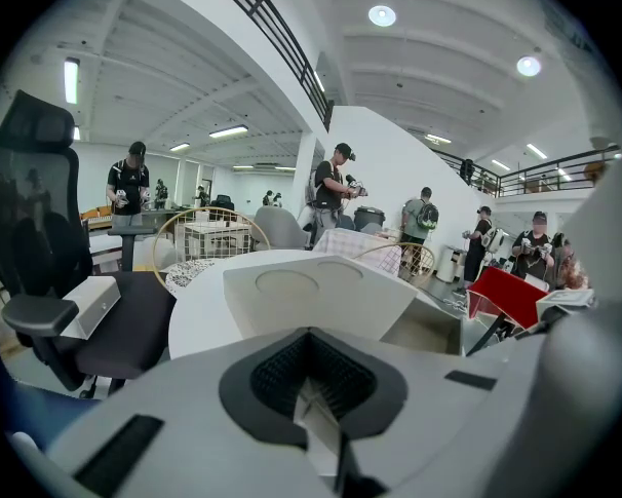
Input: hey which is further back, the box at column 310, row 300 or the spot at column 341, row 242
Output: The spot at column 341, row 242.
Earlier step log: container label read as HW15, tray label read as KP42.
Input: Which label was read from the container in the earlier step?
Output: The container label was read as HW15.
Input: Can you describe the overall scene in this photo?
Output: A wide-angle view shows a large, bright indoor space with white walls, ceiling lights and a railed upper level. Several people, many in dark clothes and caps, stand around the room, some holding devices. In front of the gripper is a white table with an open pale box on it.
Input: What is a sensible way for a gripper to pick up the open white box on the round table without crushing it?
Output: Grip one of its thin side walls gently and lift it slowly, keeping it level.
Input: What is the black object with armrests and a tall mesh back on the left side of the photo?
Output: It is an office chair.
